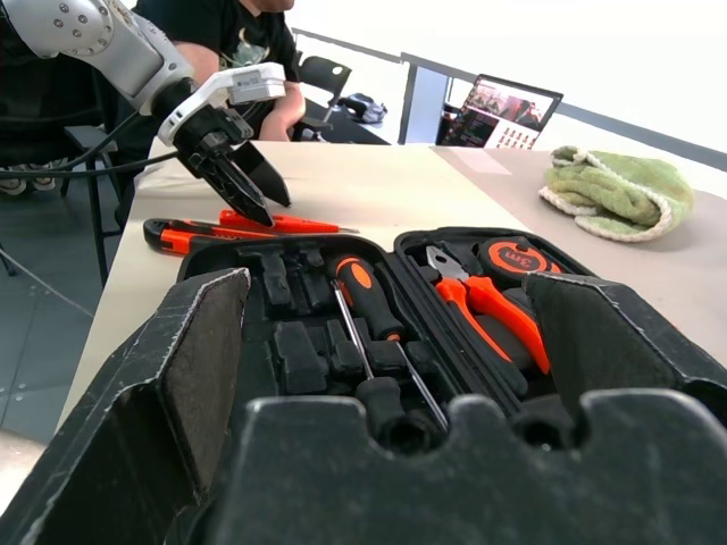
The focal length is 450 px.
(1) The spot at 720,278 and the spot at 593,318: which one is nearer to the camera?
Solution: spot at 593,318
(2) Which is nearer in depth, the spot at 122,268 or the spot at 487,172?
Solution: spot at 122,268
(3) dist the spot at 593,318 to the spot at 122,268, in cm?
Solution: 33.7
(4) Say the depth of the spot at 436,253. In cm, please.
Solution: 35.3
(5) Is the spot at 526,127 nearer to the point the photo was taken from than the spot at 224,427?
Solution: No.
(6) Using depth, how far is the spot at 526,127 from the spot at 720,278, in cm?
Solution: 55.4
